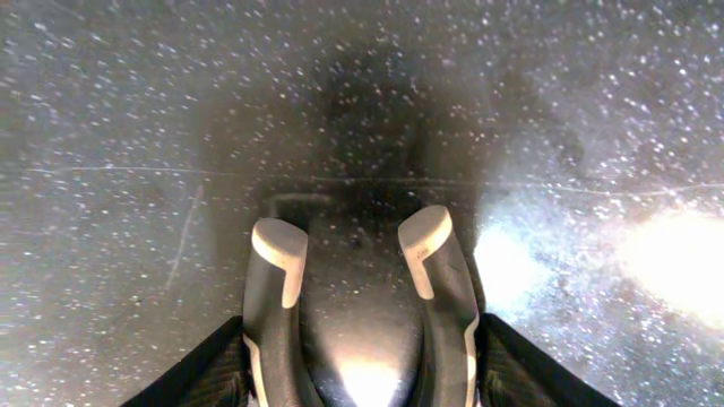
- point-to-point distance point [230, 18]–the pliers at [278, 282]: 5.9 centimetres.
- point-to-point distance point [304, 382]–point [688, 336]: 10.6 centimetres.
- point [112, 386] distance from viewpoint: 10.3 centimetres.
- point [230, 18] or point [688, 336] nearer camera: Point [230, 18].
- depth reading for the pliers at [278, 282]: 8.2 centimetres.
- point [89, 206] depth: 8.9 centimetres.
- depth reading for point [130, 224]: 9.0 centimetres.
